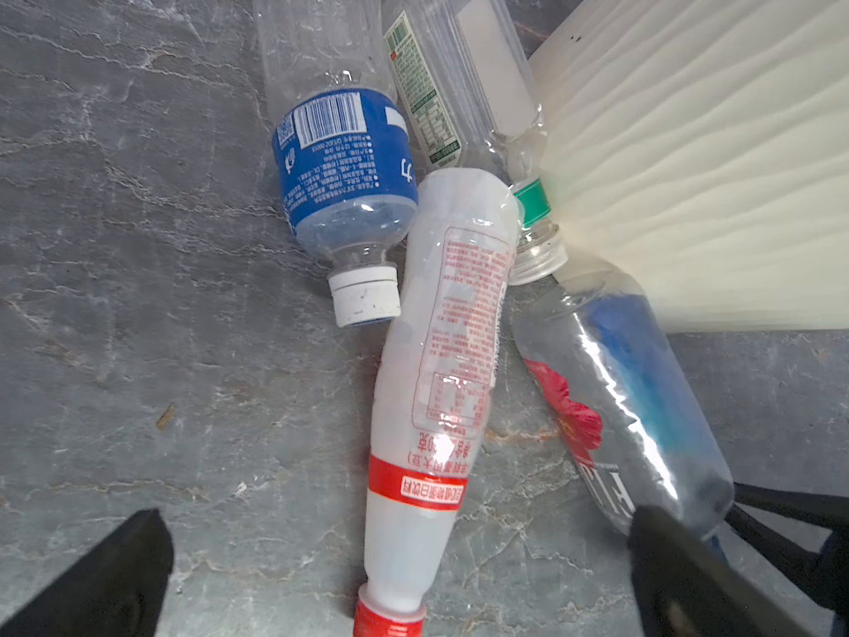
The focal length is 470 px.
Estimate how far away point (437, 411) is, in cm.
19.9
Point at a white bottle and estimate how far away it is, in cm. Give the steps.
Location: (441, 382)
Endpoints: (372, 405), (485, 427)
Apparent size = √((485 - 372)² + (427 - 405)²) = 115 px
Real size ≈ 5.1 cm
Depth = focal length × real size / apparent size = 470 × 5.1 / 115 = 20.8 cm
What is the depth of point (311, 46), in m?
0.20
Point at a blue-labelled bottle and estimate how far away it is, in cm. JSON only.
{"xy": [341, 154], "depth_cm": 19.1}
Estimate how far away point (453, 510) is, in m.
0.20
